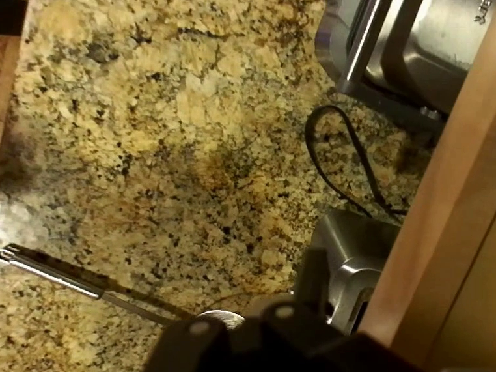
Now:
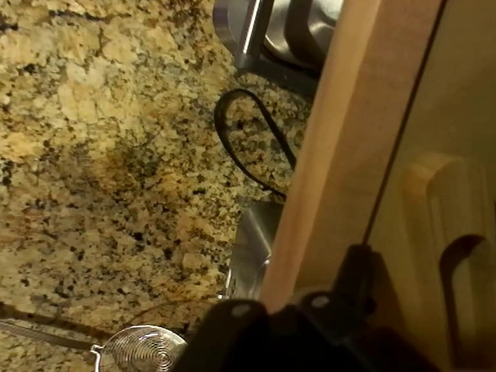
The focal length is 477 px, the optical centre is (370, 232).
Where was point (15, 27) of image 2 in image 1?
[149, 40]
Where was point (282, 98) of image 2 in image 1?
[366, 116]
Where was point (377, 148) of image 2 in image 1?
[490, 192]
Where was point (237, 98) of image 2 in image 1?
[326, 113]
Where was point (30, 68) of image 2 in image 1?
[156, 76]
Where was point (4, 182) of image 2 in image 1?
[123, 172]
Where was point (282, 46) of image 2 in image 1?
[377, 72]
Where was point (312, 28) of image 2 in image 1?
[406, 58]
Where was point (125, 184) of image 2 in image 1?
[221, 183]
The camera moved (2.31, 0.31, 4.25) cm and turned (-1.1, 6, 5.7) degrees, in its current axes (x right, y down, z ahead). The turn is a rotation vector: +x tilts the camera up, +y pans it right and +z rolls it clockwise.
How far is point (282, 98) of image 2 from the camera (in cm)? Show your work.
Match in image 1: (366, 116)
Lens distortion: small
With the camera's turn undone = (366, 116) rotated by (1.1, -6, -5.7) degrees = (304, 109)
Parallax in x = 304 - 282 = 22 px
Pixels from centre = 304 - 370 = -66 px
Depth = (focal length × move right - pixels from centre × move ahead) / parallax = (477 × 2.31 - (-66) × 4.25) / 22 = (1101.87 - (-280.5)) / 22 = 1382.37 / 22 = 62.8 cm
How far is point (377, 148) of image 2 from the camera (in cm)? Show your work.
Match in image 1: (490, 192)
Lens distortion: small
With the camera's turn undone = (490, 192) rotated by (1.1, -6, -5.7) degrees = (433, 175)
Parallax in x = 433 - 377 = 56 px
Pixels from centre = 433 - 370 = 63 px
Depth = (focal length × move right - pixels from centre × move ahead) / parallax = (477 × 2.31 - 63 × 4.25) / 56 = (1101.87 - 267.75) / 56 = 834.12 / 56 = 14.9 cm
